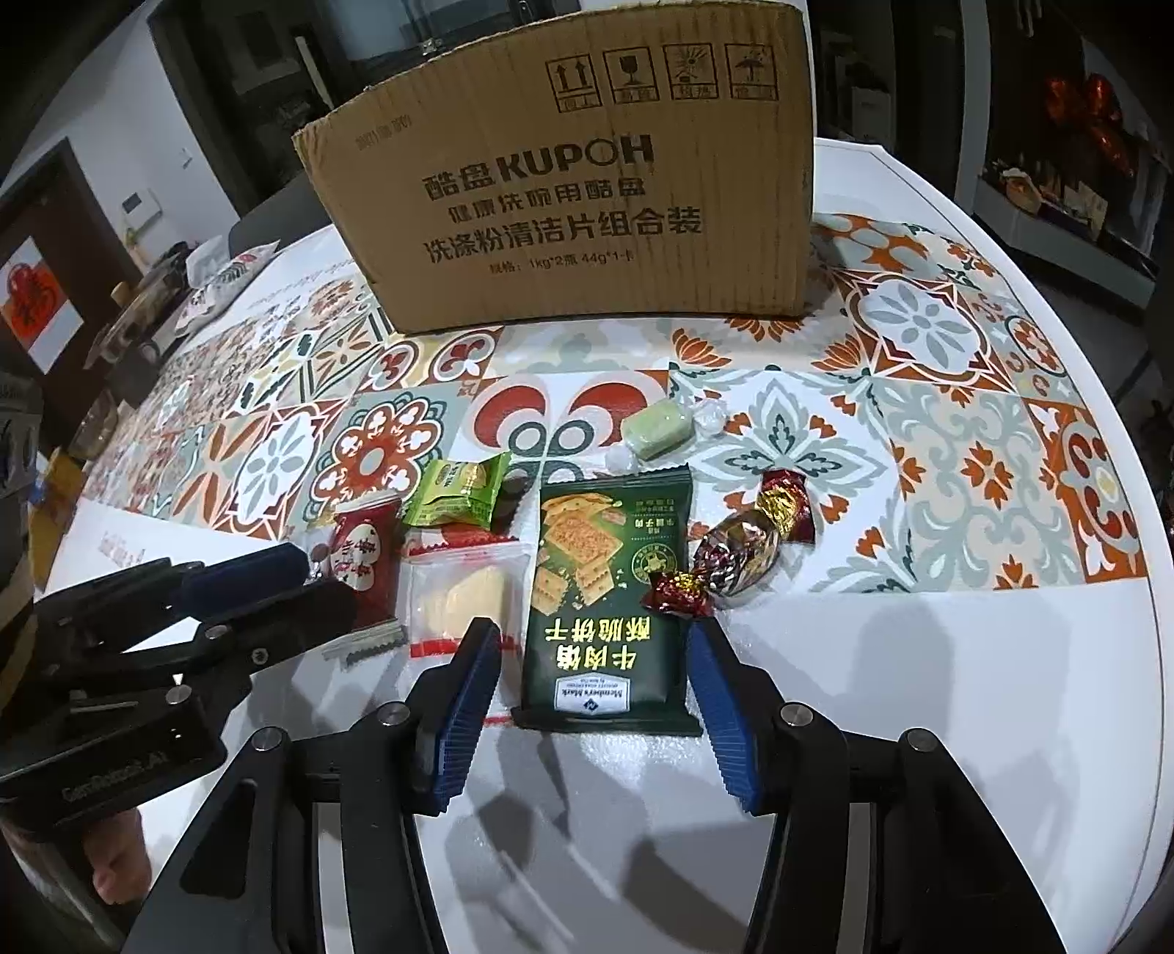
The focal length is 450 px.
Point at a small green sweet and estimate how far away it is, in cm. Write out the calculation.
Location: (662, 425)
Endpoints: (626, 443), (687, 413)
Apparent size = sqrt((687 - 626)^2 + (443 - 413)^2) = 68 px
Physical size ≈ 2.5 cm
Distance = focal length * physical size / apparent size = 450 * 2.5 / 68 = 16.5 cm
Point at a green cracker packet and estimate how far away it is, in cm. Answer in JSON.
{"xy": [605, 660], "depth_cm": 11.9}
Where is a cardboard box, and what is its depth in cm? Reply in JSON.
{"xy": [605, 160], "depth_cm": 14.0}
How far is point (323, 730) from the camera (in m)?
0.135
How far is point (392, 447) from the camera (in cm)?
20.3
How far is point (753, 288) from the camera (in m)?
0.183
